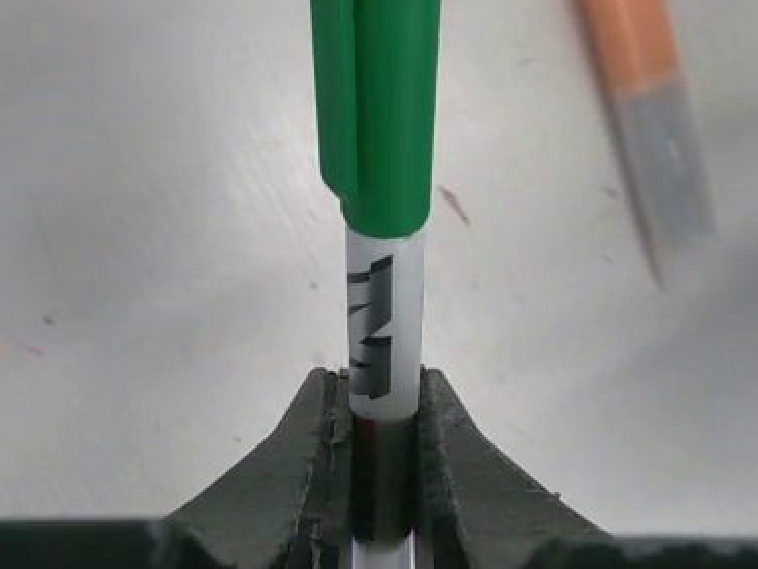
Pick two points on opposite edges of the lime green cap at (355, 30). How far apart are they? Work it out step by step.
Physical size ≈ 1.3 cm
Edge pixels: (312, 28), (436, 35)
Apparent size = √((436 - 312)² + (35 - 28)²) = 124 px
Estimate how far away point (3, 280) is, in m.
0.220
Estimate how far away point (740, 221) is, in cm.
28.4
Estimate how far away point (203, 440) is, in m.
0.243
